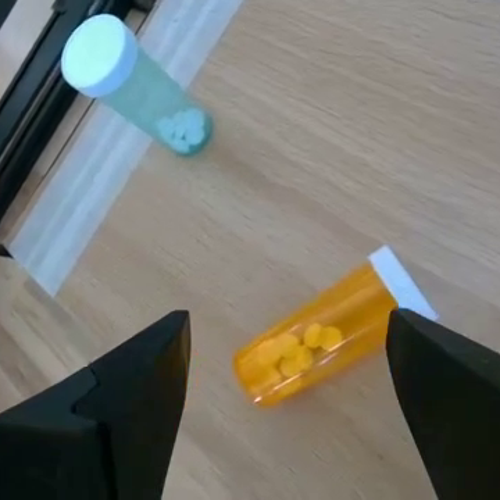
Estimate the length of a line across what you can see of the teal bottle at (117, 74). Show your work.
Real size ≈ 6.4 cm
Edge pixels: (73, 30), (195, 152)
Apparent size = sqrt((195 - 73)^2 + (152 - 30)^2) = 173 px
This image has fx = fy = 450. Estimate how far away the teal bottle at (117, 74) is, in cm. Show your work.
Distance from the camera = focal length * real size / apparent size = 450 * 6.4 / 173 = 16.6 cm
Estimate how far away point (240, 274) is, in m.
0.17
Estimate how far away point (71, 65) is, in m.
0.14
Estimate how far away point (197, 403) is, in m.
0.17
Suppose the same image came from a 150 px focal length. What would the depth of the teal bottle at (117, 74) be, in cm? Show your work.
Distance from the camera = focal length * real size / apparent size = 150 * 6.4 / 173 = 5.5 cm
